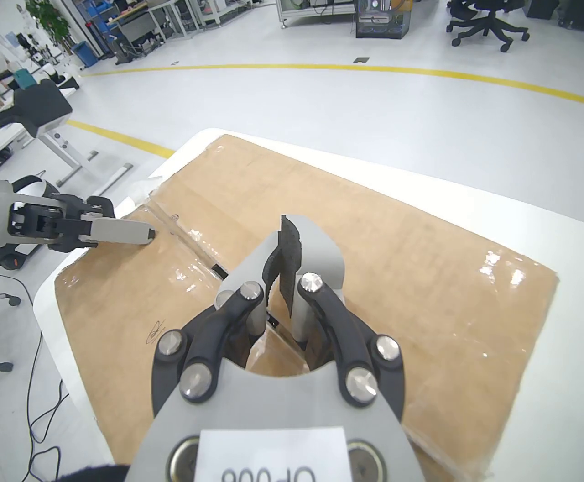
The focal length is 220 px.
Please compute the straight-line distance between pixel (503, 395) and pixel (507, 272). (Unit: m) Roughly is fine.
0.06 meters
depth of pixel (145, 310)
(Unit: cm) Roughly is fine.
16 centimeters
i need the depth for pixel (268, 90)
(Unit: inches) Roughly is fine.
75 inches
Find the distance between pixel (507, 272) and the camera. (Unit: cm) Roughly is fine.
11 centimeters
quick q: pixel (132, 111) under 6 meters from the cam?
yes
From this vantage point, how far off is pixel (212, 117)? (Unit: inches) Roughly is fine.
74 inches
